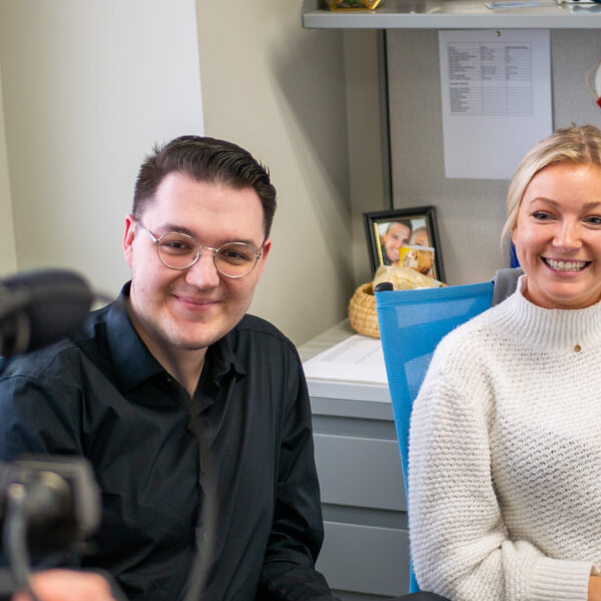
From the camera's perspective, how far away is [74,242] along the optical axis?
2.44 metres

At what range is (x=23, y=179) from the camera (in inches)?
96.7

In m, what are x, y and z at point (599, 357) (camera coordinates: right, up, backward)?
(0.42, -0.08, -1.87)

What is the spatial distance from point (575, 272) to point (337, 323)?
974 mm

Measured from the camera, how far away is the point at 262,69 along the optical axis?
2461 mm

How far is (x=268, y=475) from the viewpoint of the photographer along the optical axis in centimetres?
174

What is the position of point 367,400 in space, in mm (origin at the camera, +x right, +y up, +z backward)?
(114, -170, -2259)

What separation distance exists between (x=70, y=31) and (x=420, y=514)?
1.10 meters

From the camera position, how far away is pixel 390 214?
2712 mm

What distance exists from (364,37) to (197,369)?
4.13ft

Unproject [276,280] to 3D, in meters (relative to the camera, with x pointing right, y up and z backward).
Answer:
(-0.04, 0.04, -2.51)

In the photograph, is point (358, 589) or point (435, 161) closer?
point (358, 589)

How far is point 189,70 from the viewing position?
226 cm

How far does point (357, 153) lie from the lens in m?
2.84

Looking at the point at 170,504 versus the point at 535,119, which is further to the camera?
the point at 535,119

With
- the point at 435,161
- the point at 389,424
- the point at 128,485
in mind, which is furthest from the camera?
the point at 435,161

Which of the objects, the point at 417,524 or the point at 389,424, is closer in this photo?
the point at 417,524

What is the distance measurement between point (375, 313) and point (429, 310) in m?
0.66

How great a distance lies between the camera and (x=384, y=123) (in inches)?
109

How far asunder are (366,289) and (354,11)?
550 millimetres

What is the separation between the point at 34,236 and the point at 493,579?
3.77 ft

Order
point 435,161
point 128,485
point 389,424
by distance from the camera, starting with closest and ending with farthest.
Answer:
point 128,485 → point 389,424 → point 435,161

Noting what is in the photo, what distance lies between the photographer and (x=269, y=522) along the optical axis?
5.72 ft
